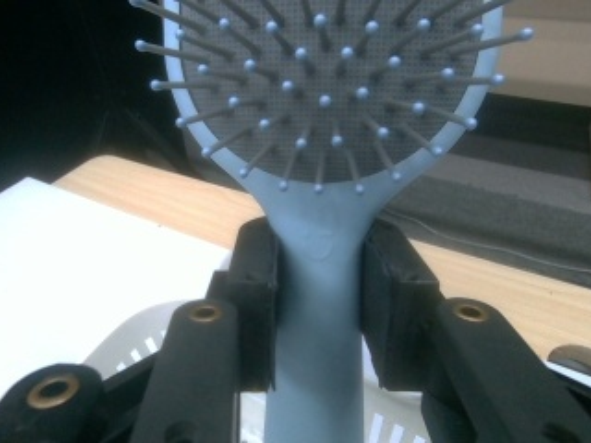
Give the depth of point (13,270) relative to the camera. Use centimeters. 33cm.
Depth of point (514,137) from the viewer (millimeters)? 1803mm.
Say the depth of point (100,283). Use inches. 13in.
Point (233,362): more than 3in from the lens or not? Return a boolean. False
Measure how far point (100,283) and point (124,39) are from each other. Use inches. 47in.
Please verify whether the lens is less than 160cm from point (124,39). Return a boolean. True
